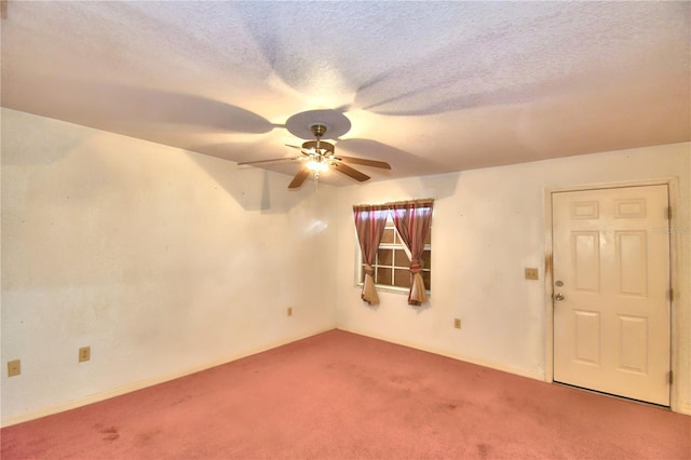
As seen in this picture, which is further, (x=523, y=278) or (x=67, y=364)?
(x=523, y=278)

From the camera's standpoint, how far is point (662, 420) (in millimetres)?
2459

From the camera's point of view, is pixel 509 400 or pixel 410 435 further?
pixel 509 400

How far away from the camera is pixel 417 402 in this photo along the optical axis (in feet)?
8.80

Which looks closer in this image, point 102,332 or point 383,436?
point 383,436

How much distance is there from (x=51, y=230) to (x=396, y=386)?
3266 mm

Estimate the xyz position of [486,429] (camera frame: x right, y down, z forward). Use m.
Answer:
(1.06, 1.51, 2.31)

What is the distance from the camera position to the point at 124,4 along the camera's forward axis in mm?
1220

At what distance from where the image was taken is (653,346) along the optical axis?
271cm

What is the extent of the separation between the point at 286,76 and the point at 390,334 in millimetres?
3656

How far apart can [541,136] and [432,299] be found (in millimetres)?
2253

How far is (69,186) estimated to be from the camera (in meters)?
2.51

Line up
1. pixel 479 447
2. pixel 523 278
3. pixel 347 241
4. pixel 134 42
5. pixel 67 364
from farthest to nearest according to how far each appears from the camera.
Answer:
pixel 347 241
pixel 523 278
pixel 67 364
pixel 479 447
pixel 134 42

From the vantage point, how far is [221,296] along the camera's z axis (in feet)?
11.4

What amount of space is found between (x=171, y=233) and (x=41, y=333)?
1203 mm

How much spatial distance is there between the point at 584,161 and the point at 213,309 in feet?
13.7

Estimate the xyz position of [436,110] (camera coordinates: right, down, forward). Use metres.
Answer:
(0.64, -0.83, 2.13)

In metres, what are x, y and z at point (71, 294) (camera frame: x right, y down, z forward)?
(-2.24, 0.53, 2.50)

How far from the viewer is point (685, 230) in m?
2.62

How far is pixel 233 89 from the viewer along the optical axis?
72.8 inches

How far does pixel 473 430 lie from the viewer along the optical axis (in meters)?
2.29

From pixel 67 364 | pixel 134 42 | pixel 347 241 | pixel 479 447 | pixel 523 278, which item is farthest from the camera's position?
pixel 347 241

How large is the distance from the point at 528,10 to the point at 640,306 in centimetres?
294
